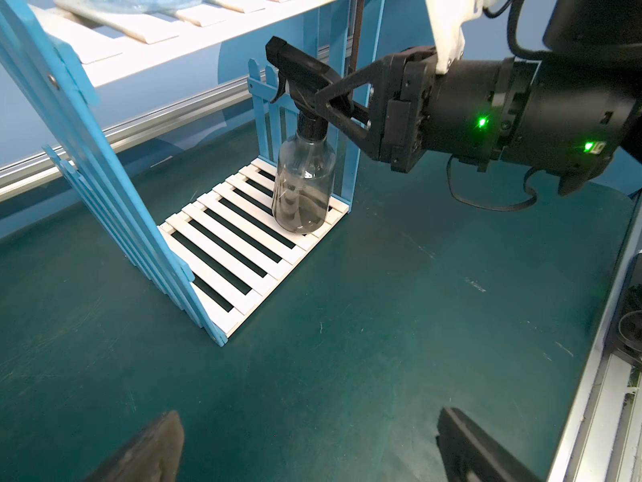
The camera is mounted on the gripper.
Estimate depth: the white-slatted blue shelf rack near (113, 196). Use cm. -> 16.9cm
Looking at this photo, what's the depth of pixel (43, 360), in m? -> 0.281m
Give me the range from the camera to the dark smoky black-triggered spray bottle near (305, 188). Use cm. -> 33.4cm
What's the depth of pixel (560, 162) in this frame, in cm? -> 17.2cm
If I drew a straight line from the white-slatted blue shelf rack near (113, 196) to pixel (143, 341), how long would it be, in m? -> 0.203m
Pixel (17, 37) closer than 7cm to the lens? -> No
